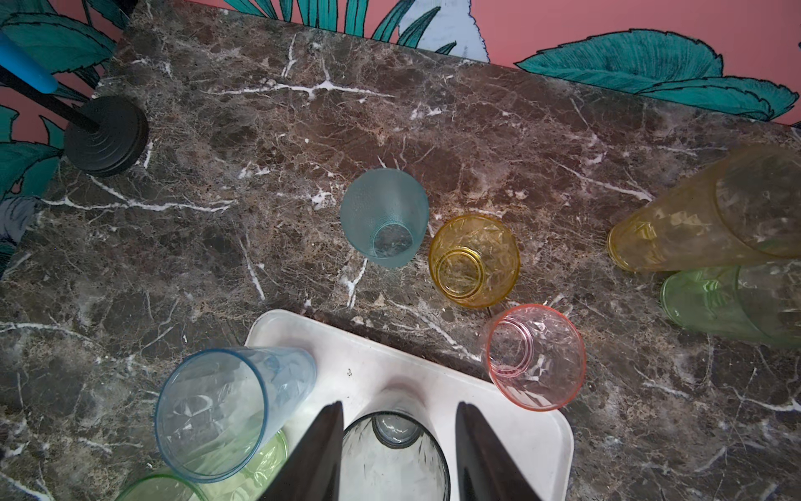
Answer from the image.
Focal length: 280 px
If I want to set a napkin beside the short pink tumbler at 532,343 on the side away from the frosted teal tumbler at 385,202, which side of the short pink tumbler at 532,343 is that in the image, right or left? right
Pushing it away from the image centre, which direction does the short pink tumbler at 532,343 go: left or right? right
